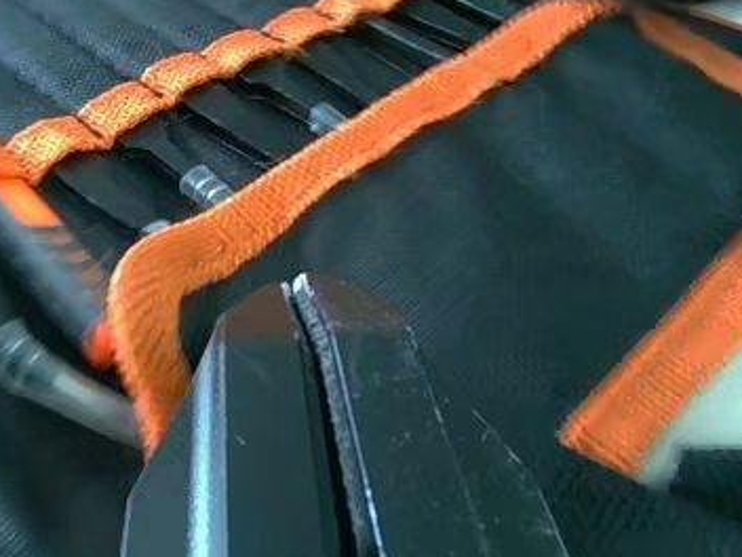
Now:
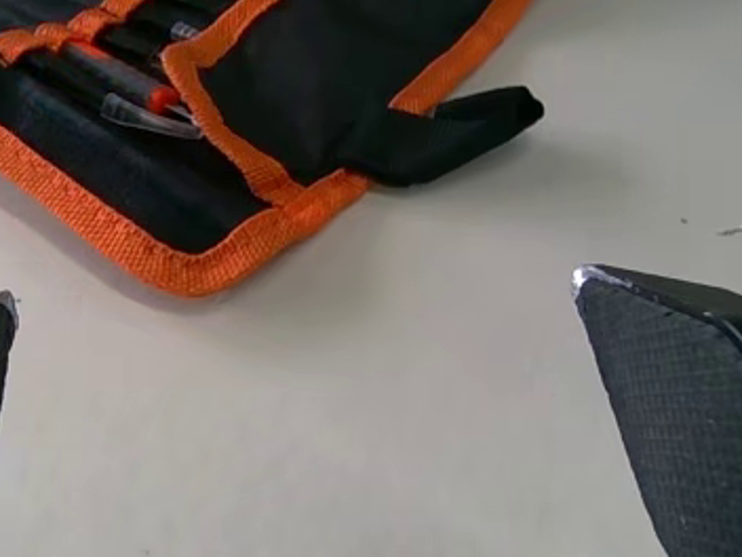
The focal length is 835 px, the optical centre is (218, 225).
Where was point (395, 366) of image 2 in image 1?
out of view
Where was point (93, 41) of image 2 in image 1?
[41, 181]
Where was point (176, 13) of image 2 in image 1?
[200, 147]
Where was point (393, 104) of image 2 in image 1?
[571, 430]
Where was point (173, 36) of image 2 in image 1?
[181, 195]
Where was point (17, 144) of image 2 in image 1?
out of view
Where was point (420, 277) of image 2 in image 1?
out of view
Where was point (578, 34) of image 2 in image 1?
out of view
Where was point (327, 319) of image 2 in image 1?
out of view
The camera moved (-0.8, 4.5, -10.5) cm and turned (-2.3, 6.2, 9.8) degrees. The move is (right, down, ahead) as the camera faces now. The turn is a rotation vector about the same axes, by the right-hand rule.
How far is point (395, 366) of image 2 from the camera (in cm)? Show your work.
Match in image 1: out of view, so can't triangulate
Depth ≈ 16.2 cm
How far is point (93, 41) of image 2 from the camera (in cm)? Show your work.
Match in image 1: (41, 181)
Lens distortion: small
With the camera's turn undone = (41, 181) rotated by (2.3, -6.2, -9.8) degrees = (-64, 185)
Disparity in x = -64 - 93 = -157 px
Pixels from centre = -64 - 218 = -282 px
Depth = (focal length * move right - pixels from centre * move ahead) / disparity = (835 * (-0.8) - (-282) * (-10.5)) / (-157) = (-668 - 2961) / (-157) = -3629 / (-157) = 23.1 cm
